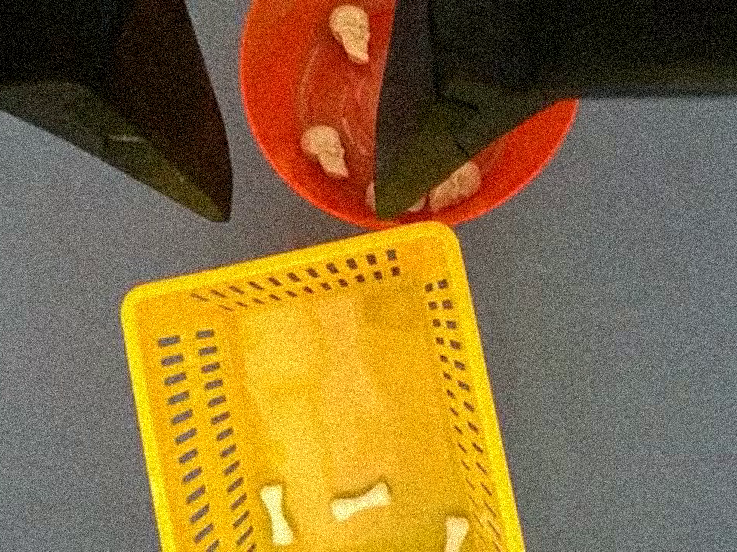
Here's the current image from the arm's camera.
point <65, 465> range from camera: 21.9 centimeters
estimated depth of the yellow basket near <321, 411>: 21.1 centimeters
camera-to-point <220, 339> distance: 20.8 centimeters
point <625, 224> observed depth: 20.9 centimeters
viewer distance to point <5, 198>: 22.2 centimeters
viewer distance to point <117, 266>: 21.9 centimeters
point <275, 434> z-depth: 21.2 centimeters
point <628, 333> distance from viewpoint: 20.8 centimeters
